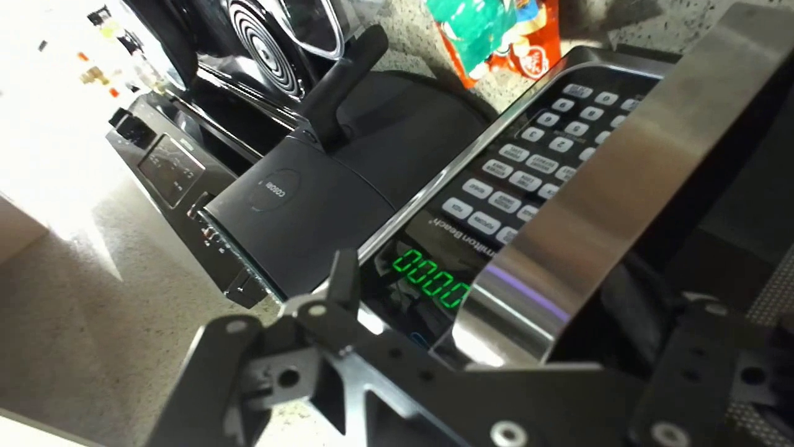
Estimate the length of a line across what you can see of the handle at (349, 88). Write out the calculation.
True size ≈ 13.3 cm
Endpoints: (312, 132), (388, 44)
Size in the image = √((388 - 312)² + (132 - 44)²) = 116 px
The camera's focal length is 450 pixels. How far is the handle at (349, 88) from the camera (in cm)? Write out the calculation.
Depth = focal length × true size / size in the image = 450 × 13.3 / 116 = 51.6 cm
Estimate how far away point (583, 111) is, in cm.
28.9
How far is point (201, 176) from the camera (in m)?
0.817
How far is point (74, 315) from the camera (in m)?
0.862
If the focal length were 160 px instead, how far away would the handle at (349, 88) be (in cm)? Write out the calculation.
Depth = focal length × true size / size in the image = 160 × 13.3 / 116 = 18.3 cm
